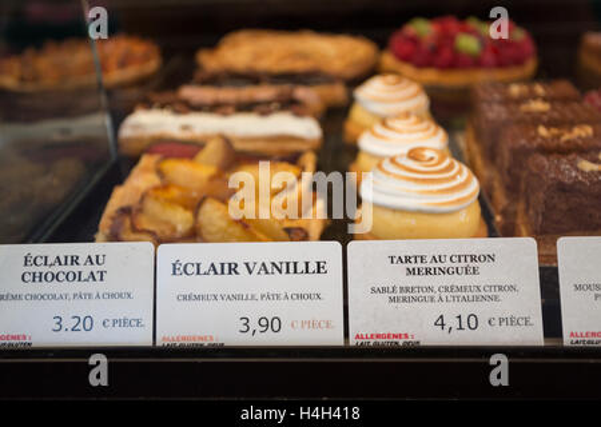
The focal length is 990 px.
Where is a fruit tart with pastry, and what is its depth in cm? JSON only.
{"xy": [206, 199], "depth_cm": 47.1}
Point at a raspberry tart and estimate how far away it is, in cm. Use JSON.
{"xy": [458, 54], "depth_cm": 80.1}
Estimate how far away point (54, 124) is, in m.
0.637
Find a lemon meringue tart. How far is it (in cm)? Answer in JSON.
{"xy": [422, 198], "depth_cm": 47.9}
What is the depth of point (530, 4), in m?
0.754
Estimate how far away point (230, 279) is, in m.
0.417
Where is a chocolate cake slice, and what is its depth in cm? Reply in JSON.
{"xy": [524, 91], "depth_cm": 61.9}
